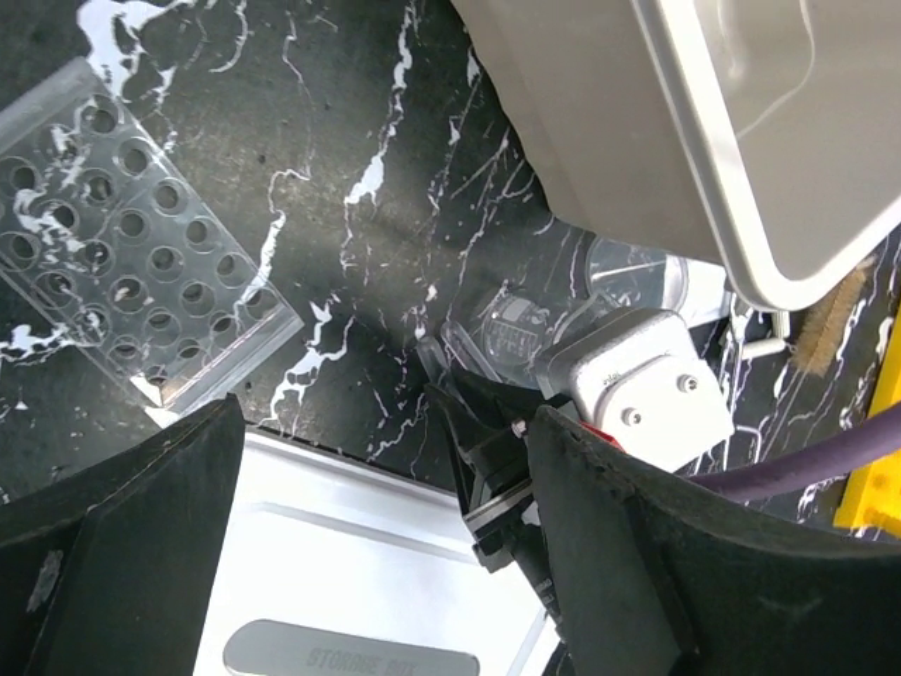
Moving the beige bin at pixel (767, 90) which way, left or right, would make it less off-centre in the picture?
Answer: Left.
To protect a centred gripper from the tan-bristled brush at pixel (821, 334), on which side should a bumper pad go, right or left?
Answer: Right.
